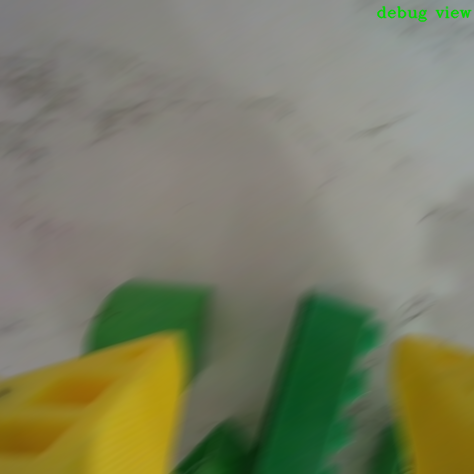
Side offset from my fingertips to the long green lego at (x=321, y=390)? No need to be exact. 1 centimetre to the right
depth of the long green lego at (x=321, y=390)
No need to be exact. 12 centimetres
